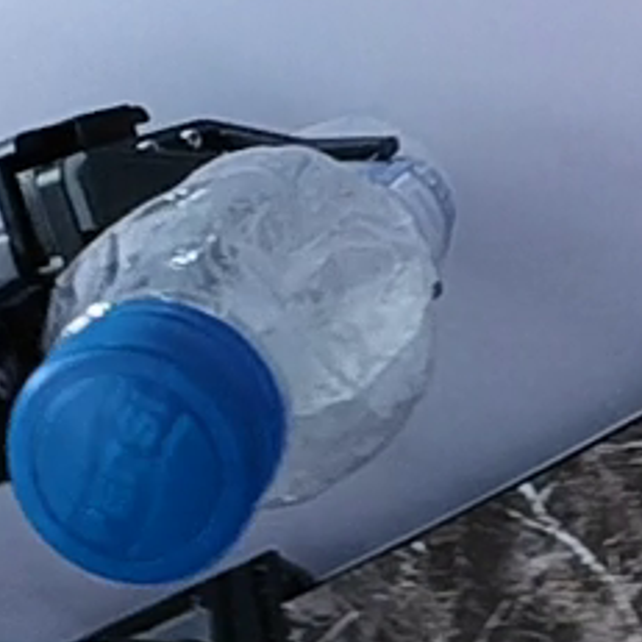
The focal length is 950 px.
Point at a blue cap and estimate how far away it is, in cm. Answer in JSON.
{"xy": [145, 432], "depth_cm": 9.7}
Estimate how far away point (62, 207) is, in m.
0.229
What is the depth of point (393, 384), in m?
0.154
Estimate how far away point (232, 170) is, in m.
0.162
